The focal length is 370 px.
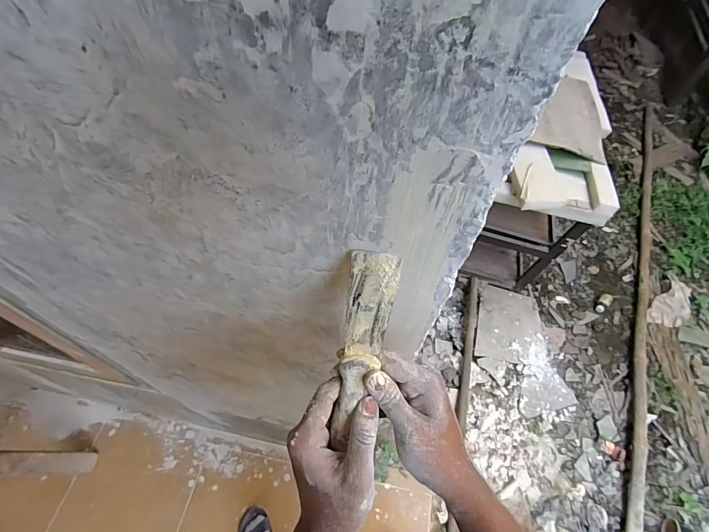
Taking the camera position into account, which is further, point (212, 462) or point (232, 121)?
point (212, 462)

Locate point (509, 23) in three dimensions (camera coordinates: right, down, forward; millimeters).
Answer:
(57, -89, 137)

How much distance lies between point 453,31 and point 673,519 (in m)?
1.773

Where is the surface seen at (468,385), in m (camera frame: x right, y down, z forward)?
(0.451, 0.473, 1.471)

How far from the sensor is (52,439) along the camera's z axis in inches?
49.00

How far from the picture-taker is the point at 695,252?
1.774 meters

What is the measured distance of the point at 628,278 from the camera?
1763 mm

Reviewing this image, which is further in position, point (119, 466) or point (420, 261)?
point (119, 466)

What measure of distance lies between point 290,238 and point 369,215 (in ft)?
0.232

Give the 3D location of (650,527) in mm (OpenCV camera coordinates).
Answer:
(993, 876, 1248)

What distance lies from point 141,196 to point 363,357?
0.670 ft

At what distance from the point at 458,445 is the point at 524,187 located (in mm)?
1083

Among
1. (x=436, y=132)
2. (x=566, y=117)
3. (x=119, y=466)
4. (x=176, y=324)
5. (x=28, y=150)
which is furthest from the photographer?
(x=566, y=117)

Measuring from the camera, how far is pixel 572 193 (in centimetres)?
122.5

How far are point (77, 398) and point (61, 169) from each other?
137.5 centimetres

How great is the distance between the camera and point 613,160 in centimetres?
215.6

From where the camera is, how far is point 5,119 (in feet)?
0.753

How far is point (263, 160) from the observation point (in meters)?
0.217

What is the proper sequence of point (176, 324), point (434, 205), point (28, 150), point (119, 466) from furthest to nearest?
point (119, 466) > point (176, 324) > point (28, 150) > point (434, 205)

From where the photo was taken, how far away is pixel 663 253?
1793 mm

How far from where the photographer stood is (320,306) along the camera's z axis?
0.360 m

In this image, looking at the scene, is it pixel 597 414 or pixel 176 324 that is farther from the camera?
pixel 597 414

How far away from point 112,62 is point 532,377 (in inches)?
67.20
